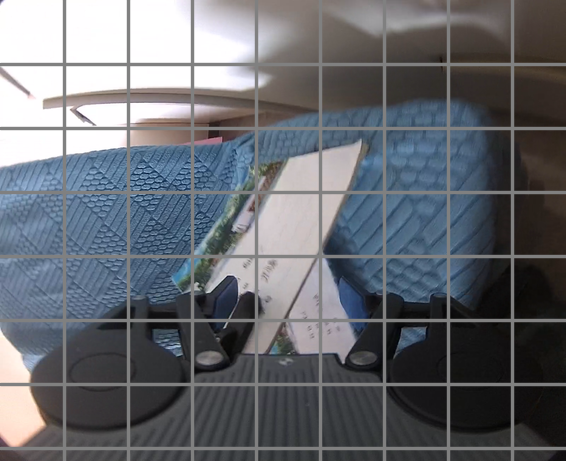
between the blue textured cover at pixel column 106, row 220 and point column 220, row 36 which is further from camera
the blue textured cover at pixel column 106, row 220
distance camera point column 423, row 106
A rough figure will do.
about 0.13 metres
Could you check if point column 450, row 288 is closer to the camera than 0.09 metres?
no
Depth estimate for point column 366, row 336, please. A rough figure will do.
about 0.07 metres
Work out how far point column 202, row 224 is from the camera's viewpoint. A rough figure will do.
about 0.39 metres
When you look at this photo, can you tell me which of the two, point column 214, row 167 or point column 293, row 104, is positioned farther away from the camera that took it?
point column 293, row 104
